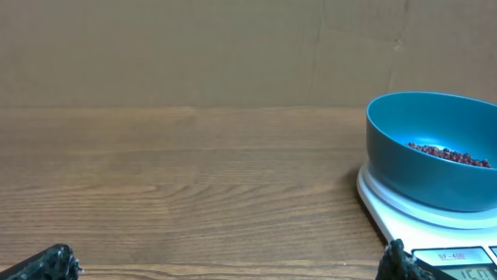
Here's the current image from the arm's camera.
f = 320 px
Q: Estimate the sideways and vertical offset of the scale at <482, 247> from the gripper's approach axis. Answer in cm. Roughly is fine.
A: right by 23cm; down by 13cm
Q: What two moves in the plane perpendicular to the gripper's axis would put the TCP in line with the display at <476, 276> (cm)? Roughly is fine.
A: right by 20cm; down by 14cm
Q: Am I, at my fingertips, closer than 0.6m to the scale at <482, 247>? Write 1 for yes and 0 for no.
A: 1
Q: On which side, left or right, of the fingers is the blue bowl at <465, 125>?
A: right
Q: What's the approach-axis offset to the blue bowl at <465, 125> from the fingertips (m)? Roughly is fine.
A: 0.28m
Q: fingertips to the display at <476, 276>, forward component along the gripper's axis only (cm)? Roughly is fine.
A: 12cm
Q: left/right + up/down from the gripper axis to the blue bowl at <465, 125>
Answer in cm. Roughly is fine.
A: right by 28cm; down by 7cm
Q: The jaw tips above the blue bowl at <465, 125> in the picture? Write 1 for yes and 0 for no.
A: 0
